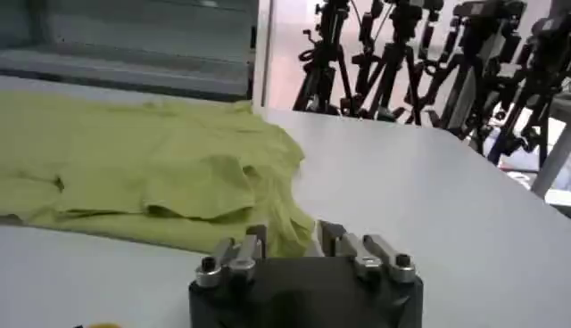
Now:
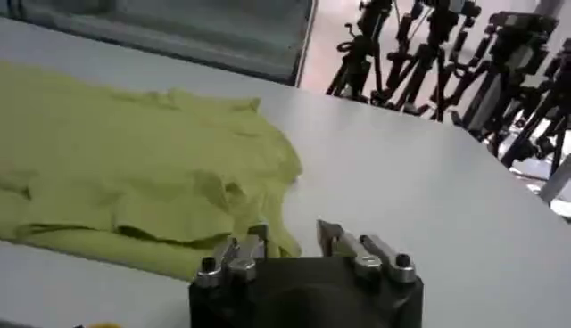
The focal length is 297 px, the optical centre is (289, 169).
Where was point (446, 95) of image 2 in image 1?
[420, 95]
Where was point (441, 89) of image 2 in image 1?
[414, 89]
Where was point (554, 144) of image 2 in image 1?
[539, 134]
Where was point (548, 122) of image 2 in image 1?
[530, 111]
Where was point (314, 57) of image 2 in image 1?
[276, 70]
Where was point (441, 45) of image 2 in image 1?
[407, 43]
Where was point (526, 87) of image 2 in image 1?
[503, 77]
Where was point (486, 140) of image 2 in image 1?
[468, 137]
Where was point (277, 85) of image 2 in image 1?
[218, 105]
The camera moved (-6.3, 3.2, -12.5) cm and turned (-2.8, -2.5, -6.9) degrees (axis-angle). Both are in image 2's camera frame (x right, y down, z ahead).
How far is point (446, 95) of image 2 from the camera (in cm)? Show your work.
In image 1: (420, 95)
Lens distortion: small
Without the rotation = (420, 95) rotated by (2.8, 2.5, 6.9) degrees = (447, 95)
Parallax in x = 447 - 446 = 1 px, too small to triangulate
Depth by eye ≈ 143.3 cm
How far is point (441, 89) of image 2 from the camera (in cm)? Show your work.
In image 1: (414, 89)
Lens distortion: small
Without the rotation = (414, 89) rotated by (2.8, 2.5, 6.9) degrees = (441, 88)
Parallax in y = 88 - 89 = -1 px, too small to triangulate
Depth by eye ≈ 123.6 cm
